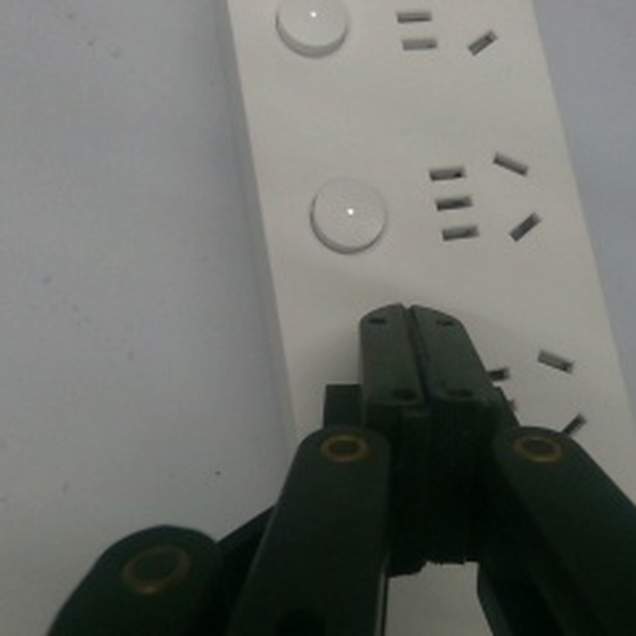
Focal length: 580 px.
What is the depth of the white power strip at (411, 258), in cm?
12.7
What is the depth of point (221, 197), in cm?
14.7
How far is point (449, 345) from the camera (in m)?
0.086
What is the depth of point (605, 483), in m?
0.063
